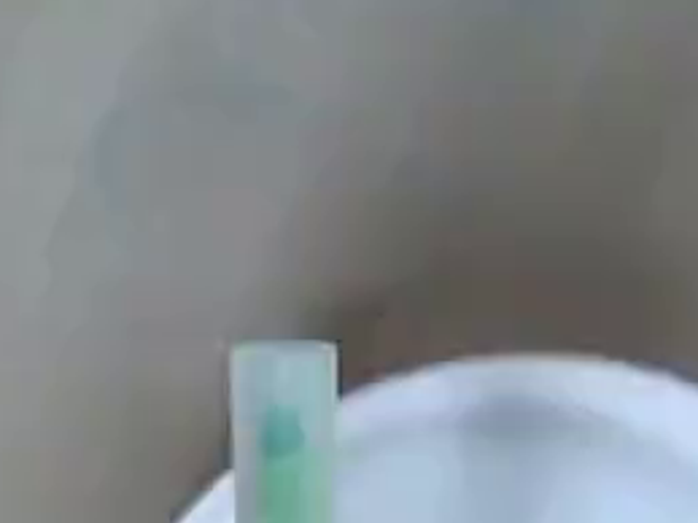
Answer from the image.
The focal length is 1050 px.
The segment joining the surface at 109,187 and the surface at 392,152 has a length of 6.2 centimeters.
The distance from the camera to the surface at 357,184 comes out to 23.0 centimeters.
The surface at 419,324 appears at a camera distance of 23.2 centimeters.
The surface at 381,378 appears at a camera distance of 23.3 centimeters.
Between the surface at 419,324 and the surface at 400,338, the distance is 0.5 centimeters.
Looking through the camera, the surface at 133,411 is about 23.2 centimeters away.
